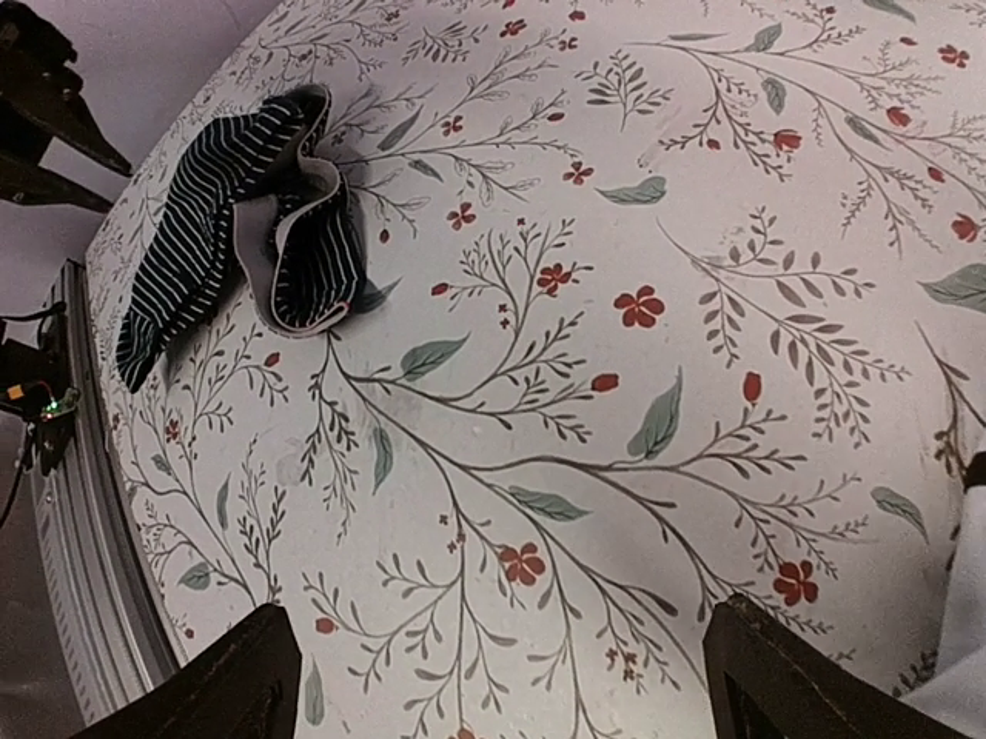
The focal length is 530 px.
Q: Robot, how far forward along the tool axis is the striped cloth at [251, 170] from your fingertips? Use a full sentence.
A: The remaining forward travel before the fingers are even with the striped cloth at [251, 170] is 19.3 centimeters.
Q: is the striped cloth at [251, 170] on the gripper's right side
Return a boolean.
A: false
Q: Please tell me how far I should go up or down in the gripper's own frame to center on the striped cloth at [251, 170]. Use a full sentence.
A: For the arm to point straight at the striped cloth at [251, 170], its up/down shift in the tool frame is 7.8 centimeters up.
